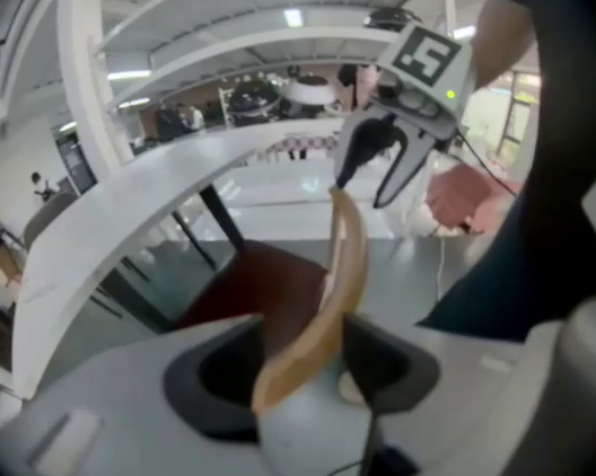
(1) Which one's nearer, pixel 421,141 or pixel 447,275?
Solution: It's pixel 421,141.
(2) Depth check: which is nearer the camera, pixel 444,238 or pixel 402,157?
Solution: Pixel 402,157, I think.
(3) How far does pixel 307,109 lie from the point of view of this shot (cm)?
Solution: About 71.1 cm from the camera.
